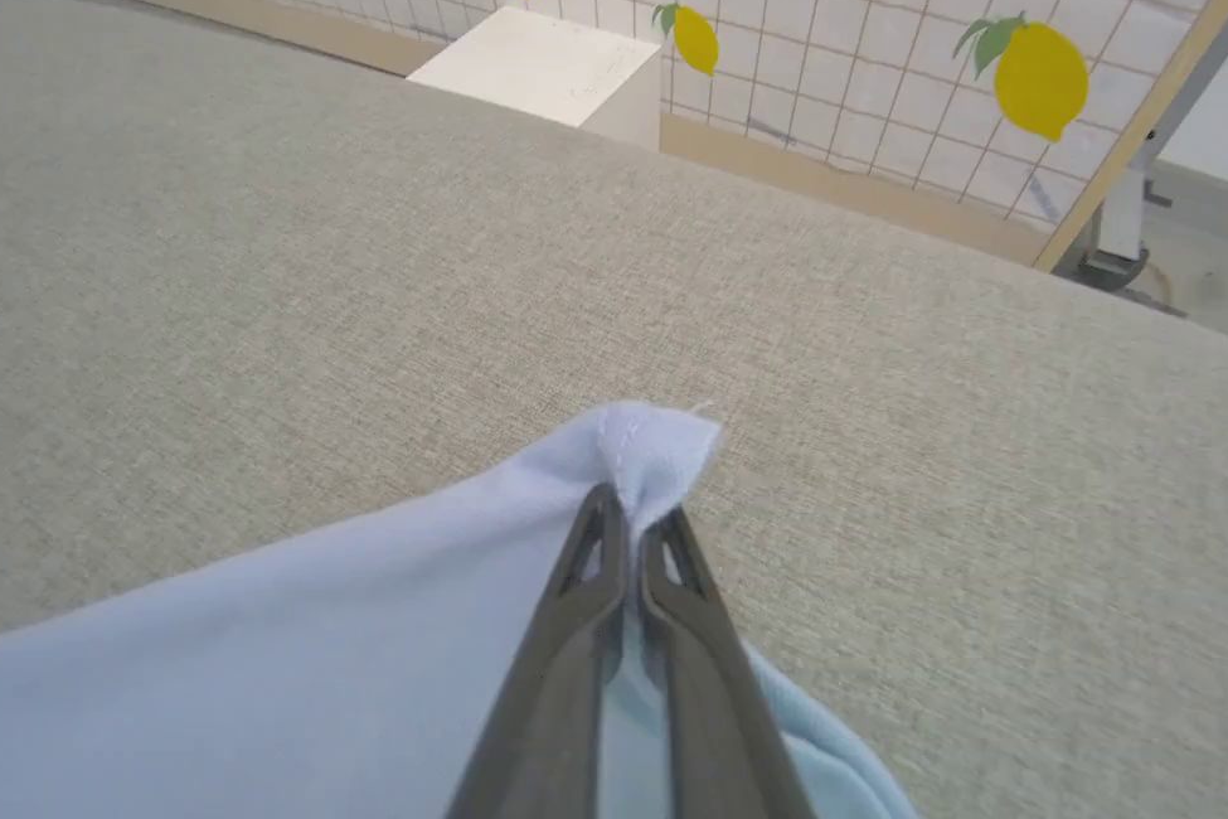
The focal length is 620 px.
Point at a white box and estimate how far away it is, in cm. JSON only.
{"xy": [543, 68], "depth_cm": 68.4}
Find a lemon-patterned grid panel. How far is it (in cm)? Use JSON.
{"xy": [933, 81], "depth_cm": 58.4}
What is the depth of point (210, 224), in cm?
21.3
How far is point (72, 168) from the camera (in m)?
0.23
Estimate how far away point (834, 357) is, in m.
0.18
